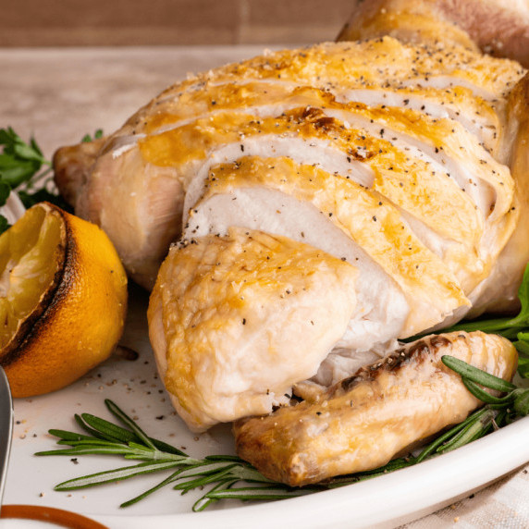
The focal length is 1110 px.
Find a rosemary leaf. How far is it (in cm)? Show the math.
Location: (114, 475)
Edges: (55, 487), (177, 461)
Apparent size = √((177 − 55)² + (487 − 461)²) = 125 px
Actual size ≈ 3.6 cm
Distance from the camera = focal length × actual size ÷ apparent size = 1110 × 3.6 ÷ 125 = 32.0 cm
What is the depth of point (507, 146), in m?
0.378
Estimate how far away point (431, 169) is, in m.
0.351
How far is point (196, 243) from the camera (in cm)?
35.0
